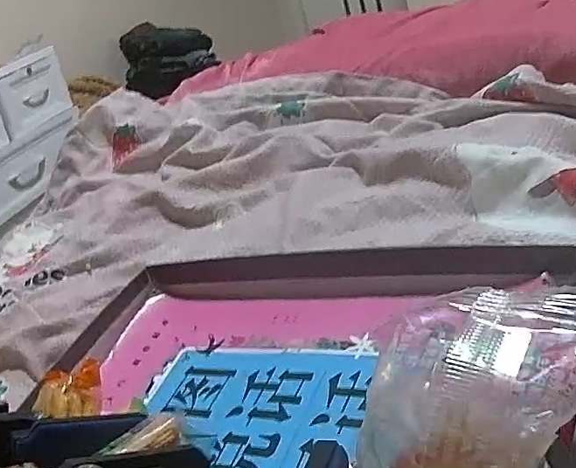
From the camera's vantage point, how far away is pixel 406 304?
11.69 inches

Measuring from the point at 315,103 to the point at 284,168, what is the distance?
124 millimetres

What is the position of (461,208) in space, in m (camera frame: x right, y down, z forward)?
(0.126, -0.020, 0.380)

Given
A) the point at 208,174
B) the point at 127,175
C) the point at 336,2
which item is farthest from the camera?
the point at 336,2

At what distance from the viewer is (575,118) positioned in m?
0.435

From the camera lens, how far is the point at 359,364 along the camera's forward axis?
268 millimetres

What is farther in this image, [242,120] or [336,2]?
[336,2]

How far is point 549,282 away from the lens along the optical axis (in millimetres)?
250

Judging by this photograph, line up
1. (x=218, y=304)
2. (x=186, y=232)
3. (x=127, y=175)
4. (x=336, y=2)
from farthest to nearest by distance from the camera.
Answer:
1. (x=336, y=2)
2. (x=127, y=175)
3. (x=186, y=232)
4. (x=218, y=304)

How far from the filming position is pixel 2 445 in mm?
172

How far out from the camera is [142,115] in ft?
2.590

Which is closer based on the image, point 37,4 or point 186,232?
point 186,232

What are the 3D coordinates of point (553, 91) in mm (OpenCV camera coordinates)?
(241, -144, 453)

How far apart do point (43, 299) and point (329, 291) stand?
0.940ft

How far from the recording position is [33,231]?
67.1 centimetres

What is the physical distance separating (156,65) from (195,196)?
1812 mm

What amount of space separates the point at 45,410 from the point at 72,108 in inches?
63.74

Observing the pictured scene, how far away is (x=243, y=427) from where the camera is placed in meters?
0.255

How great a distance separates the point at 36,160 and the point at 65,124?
0.162 metres

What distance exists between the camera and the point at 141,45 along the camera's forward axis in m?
2.185

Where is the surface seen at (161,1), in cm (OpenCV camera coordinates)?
(-69.0, -115.1, 246.3)

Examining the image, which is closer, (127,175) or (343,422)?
(343,422)

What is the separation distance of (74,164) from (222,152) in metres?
0.298
